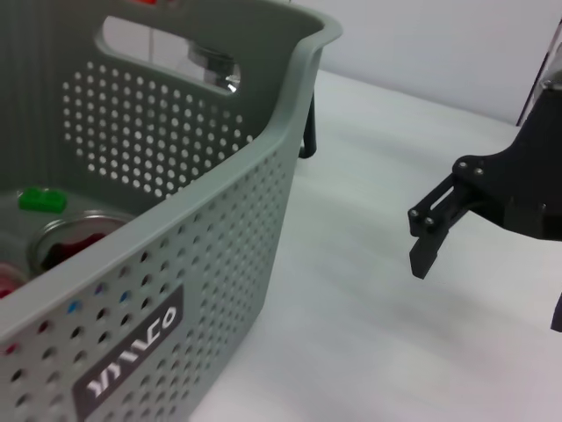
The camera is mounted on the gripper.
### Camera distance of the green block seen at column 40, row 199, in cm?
Estimated at 41.1 centimetres.

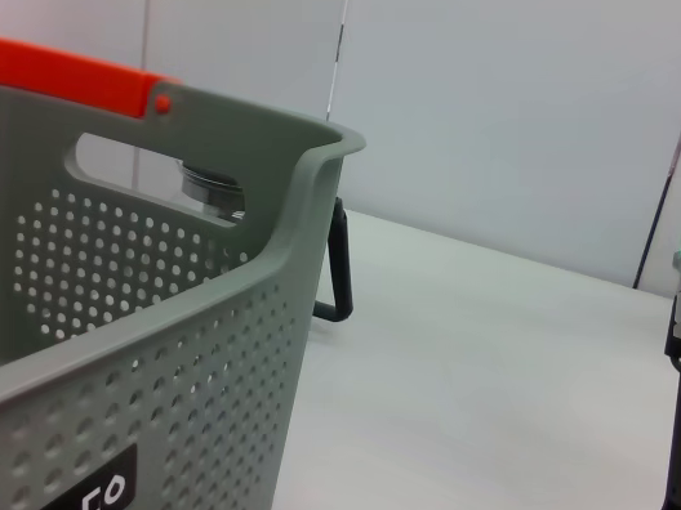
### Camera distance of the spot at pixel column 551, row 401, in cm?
Estimated at 56.2 centimetres.

